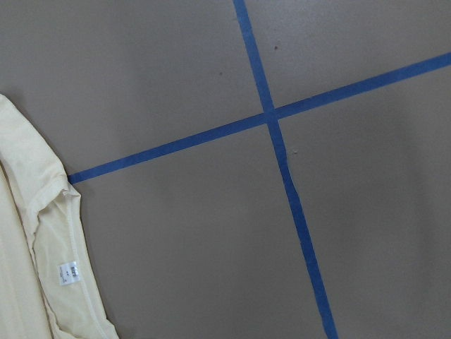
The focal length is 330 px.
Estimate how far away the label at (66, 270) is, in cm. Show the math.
Actual span ≈ 2.1 cm
Edges: (65, 263), (70, 283)
Apparent span = √((70 - 65)² + (283 - 263)²) = 21 px
Depth = focal length · actual span / apparent span = 330 · 2.1 / 21 = 33.0 cm
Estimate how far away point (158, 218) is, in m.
0.314
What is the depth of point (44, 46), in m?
0.345
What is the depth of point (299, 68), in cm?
28.8
